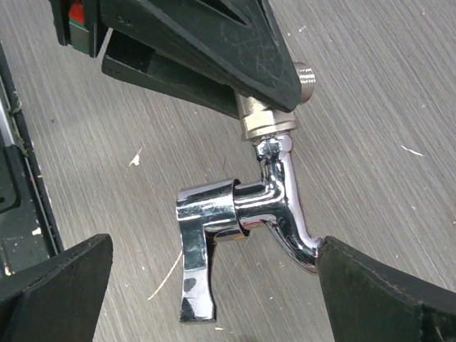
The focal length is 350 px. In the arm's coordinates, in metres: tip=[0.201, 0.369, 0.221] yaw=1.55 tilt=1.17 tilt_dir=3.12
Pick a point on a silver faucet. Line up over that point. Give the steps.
Silver faucet: pixel (224, 208)
Where the gripper would land: (211, 246)
Error right in the image ≈ 0.005 m
Error up in the image ≈ 0.015 m
Image right, in the arm's axes = (cos(yaw), sin(yaw)) = (cos(1.55), sin(1.55)) = (0.021, 1.000)
Image up, in the arm's axes = (-sin(yaw), cos(yaw)) = (-1.000, 0.021)
Move = error right · image right + error up · image up = 0.005 · (0.021, 1.000) + 0.015 · (-1.000, 0.021) = (-0.015, 0.005) m
Goal = tip + move = (0.201, 0.369) + (-0.015, 0.005) = (0.186, 0.374) m
Distance to move = √((-0.015)² + 0.005²) = 0.016 m
Already lined up (within 0.02 m)? 0.016 < 0.02, so yes
